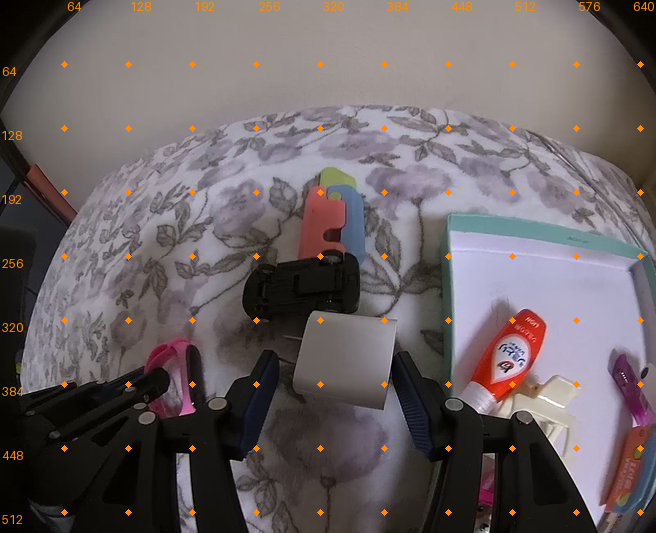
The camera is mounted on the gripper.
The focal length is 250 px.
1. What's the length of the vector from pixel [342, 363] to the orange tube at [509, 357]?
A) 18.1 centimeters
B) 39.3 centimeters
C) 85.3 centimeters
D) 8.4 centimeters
D
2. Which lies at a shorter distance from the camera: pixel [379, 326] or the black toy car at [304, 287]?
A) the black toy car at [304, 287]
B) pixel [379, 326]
B
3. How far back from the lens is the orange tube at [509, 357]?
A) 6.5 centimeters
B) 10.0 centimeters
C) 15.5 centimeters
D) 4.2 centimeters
B
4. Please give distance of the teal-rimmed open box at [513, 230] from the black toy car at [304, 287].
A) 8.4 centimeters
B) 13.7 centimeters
B
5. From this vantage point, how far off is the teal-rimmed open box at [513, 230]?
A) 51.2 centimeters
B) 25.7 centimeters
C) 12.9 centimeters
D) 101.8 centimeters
C
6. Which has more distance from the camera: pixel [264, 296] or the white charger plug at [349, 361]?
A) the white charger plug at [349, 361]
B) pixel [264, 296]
B
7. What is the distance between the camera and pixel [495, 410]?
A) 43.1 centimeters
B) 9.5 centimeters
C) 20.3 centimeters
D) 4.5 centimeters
B
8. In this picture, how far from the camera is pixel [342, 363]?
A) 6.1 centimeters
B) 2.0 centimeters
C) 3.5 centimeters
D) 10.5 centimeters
D
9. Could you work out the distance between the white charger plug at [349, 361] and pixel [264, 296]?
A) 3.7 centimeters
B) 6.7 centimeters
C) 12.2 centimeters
B
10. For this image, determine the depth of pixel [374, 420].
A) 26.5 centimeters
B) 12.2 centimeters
B
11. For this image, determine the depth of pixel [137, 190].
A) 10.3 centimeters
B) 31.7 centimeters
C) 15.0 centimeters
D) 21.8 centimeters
B
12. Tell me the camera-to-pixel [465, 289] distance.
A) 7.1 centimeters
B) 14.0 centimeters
B
